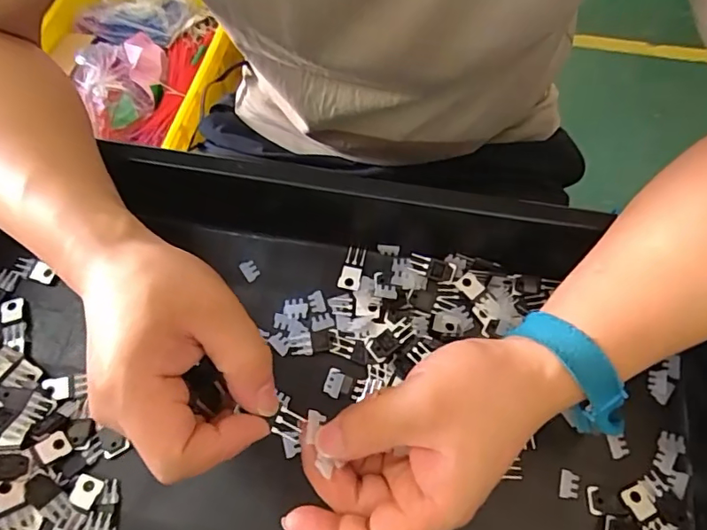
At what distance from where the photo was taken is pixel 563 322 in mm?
260

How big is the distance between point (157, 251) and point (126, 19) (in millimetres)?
1335

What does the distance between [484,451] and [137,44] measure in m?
1.34

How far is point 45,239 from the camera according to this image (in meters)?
0.27

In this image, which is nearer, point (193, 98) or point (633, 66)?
point (193, 98)

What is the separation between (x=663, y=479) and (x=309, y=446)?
229mm

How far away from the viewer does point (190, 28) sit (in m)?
1.35

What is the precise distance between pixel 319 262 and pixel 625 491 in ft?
0.82

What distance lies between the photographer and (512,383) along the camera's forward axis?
0.24 meters

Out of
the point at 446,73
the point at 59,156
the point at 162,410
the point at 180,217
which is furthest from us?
the point at 180,217

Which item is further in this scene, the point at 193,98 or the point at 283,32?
the point at 193,98

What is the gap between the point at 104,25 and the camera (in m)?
1.27

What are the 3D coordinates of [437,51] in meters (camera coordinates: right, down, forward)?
(0.053, -0.135, 0.329)

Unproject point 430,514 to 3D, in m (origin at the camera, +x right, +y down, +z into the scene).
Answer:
(0.034, 0.111, 0.230)

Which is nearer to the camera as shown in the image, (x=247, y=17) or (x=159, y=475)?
(x=159, y=475)

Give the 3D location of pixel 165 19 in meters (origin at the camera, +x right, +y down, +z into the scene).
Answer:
(-0.487, -0.634, 1.341)

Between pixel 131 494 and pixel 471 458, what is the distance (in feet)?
0.75

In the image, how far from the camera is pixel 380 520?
237 millimetres

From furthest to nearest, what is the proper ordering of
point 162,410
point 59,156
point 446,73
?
1. point 446,73
2. point 59,156
3. point 162,410

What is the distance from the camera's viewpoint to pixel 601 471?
32.6 centimetres

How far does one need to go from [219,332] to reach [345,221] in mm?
193

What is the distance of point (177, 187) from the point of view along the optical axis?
1.313 ft

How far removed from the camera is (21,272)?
0.39m
